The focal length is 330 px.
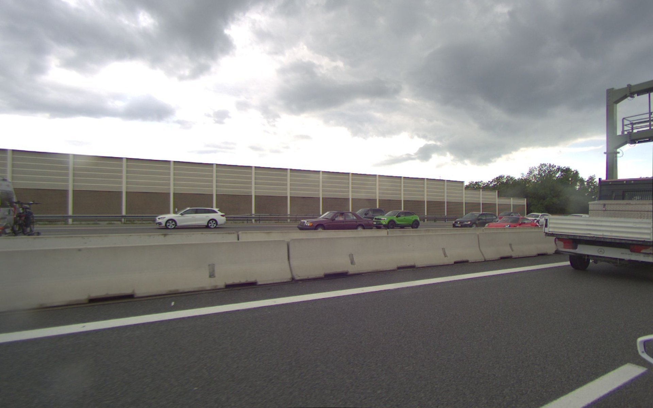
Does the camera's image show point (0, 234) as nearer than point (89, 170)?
Yes

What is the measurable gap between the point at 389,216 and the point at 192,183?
20166mm

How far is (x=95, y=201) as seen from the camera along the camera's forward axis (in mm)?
30044

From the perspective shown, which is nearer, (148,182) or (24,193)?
(24,193)

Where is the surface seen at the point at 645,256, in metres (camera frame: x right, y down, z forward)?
(6.16, 0.94, 6.52)

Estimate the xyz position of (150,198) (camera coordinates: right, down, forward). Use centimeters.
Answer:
(-1707, -75, 3196)

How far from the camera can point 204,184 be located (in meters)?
34.2

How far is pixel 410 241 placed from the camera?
852 cm

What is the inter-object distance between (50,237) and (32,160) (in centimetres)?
2720

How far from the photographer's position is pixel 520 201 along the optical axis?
58177 millimetres

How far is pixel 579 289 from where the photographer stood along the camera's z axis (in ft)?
20.2

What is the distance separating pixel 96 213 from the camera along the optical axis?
28.0 m

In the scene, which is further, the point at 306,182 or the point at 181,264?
the point at 306,182

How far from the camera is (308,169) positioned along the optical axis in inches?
1546

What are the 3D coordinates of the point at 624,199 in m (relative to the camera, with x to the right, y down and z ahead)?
(6.16, -0.15, 6.96)

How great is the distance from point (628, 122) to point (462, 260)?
18458 mm

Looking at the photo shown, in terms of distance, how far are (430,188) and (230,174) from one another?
90.8 ft

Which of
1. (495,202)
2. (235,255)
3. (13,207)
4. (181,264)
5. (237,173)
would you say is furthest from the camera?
(495,202)

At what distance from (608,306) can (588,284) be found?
158cm

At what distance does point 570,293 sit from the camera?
19.6 feet

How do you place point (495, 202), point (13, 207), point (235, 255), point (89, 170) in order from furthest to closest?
point (495, 202)
point (89, 170)
point (13, 207)
point (235, 255)

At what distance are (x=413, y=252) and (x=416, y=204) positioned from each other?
38.8 meters

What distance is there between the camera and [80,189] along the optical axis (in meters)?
29.6
